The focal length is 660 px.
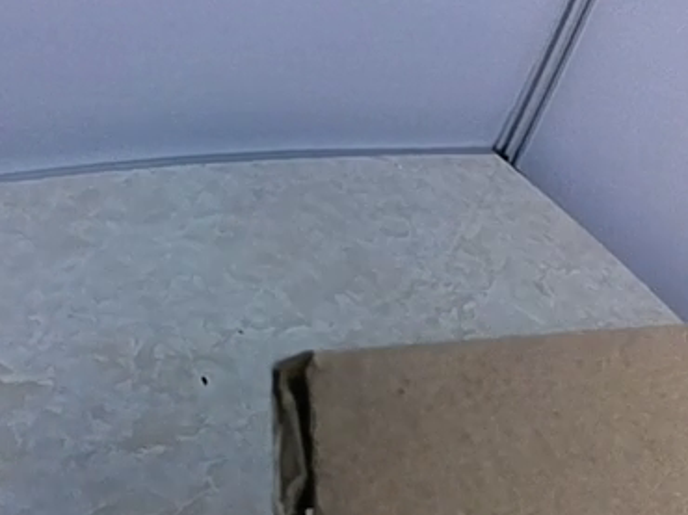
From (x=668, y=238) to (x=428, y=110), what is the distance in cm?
33.4

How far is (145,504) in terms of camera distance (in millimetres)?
311

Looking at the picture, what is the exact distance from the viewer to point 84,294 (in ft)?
1.37

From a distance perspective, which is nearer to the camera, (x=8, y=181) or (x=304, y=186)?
(x=8, y=181)

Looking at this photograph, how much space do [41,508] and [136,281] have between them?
19.1 cm

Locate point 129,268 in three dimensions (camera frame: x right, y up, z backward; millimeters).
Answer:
(-154, -7, -454)

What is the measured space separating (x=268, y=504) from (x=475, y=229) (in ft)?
1.32

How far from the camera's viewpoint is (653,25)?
0.72 m

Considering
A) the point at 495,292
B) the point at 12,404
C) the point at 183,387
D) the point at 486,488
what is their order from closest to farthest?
the point at 486,488
the point at 12,404
the point at 183,387
the point at 495,292

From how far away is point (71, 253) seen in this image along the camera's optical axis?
1.467 feet

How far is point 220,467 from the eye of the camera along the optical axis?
1.137ft

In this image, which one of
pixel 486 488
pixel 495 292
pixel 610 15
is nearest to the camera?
pixel 486 488

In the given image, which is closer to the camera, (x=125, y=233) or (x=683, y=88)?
(x=125, y=233)

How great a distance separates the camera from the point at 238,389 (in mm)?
397

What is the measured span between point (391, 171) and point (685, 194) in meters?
0.36

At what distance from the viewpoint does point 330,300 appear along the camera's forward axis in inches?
19.55

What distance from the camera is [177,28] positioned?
53.9 centimetres

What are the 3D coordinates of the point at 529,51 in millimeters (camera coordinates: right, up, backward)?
(243, 274, -817)

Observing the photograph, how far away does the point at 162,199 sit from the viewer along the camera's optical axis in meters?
0.53

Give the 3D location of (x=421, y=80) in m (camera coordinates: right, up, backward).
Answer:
(0.090, 0.207, -0.748)

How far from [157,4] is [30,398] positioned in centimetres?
34.2

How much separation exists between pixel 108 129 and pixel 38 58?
4.02 inches

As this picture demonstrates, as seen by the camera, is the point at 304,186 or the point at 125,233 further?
the point at 304,186
